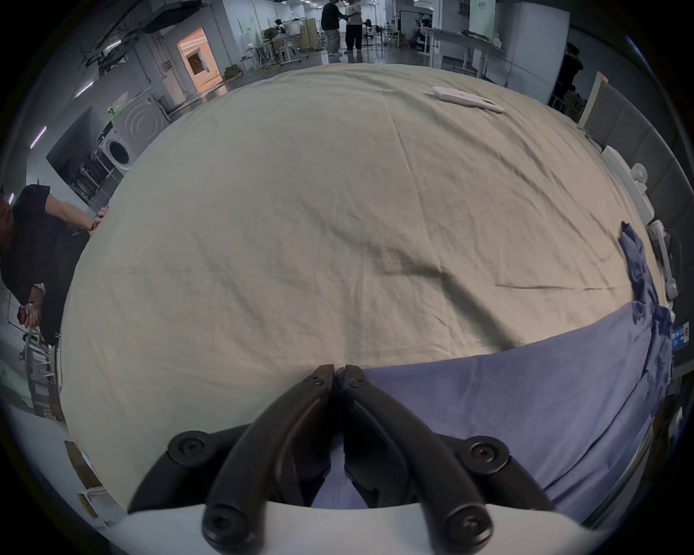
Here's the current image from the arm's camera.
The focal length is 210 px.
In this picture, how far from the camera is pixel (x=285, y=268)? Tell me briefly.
Pixel (x=285, y=268) appears at a camera distance of 133 mm.
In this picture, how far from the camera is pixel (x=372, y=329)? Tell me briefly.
Pixel (x=372, y=329) appears at a camera distance of 113 mm.
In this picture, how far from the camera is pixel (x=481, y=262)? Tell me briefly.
Pixel (x=481, y=262) appears at a camera distance of 122 mm.
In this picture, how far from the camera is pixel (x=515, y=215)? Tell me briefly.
Pixel (x=515, y=215) appears at a camera distance of 136 mm.
